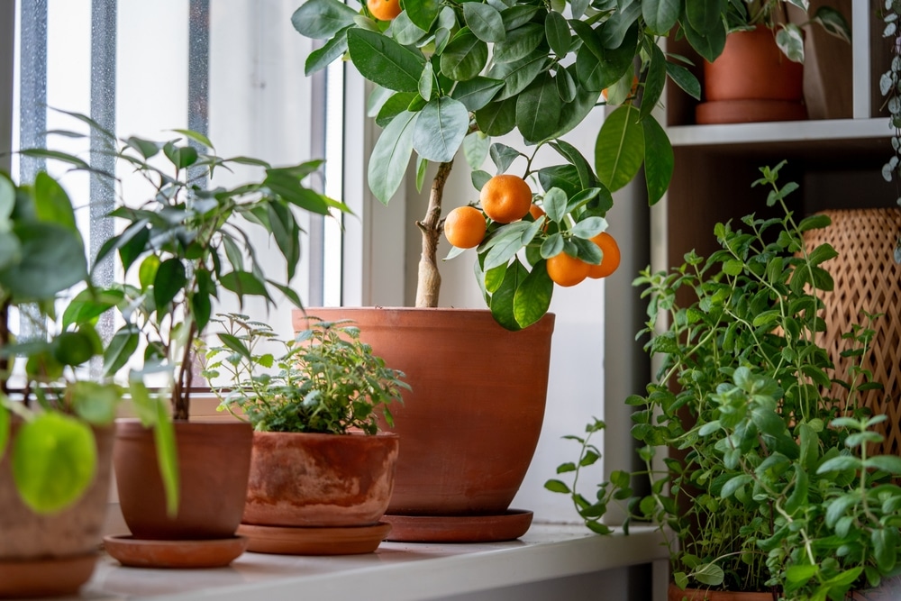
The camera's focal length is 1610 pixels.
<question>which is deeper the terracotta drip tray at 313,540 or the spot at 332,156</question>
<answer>the spot at 332,156</answer>
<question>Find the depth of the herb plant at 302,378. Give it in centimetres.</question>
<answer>roughly 129.6 cm</answer>
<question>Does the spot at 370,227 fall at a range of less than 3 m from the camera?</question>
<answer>yes</answer>
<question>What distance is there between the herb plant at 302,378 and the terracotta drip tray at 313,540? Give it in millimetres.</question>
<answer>roughly 147 mm</answer>
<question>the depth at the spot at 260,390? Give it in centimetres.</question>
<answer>roughly 127.8 cm</answer>
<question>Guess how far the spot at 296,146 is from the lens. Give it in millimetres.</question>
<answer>roughly 1550 mm</answer>
